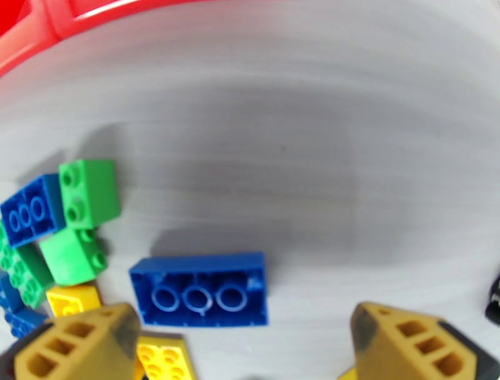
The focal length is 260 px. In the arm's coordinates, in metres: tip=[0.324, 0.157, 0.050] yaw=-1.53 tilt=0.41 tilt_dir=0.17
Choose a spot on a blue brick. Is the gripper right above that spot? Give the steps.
Blue brick: pixel (200, 299)
Spot straight below the gripper: (256, 296)
Gap right in the picture ≈ -0.025 m
Gap up in the picture ≈ -0.002 m
Picture right, in the arm's axes = (cos(yaw), sin(yaw)) = (cos(-1.53), sin(-1.53)) = (0.041, -0.999)
Picture up, in the arm's axes = (-sin(yaw), cos(yaw)) = (0.999, 0.041)
Move = gap right * picture right + gap up * picture up = -0.025 * (0.041, -0.999) + (-0.002) * (0.999, 0.041) = (-0.003, 0.025) m
New position = tip + move = (0.324, 0.157) + (-0.003, 0.025) = (0.321, 0.182) m
Length of the move = sqrt((-0.003)^2 + 0.025^2) = 0.025 m
Lined up (within 0.02 m)? 0.025 >= 0.02, so no
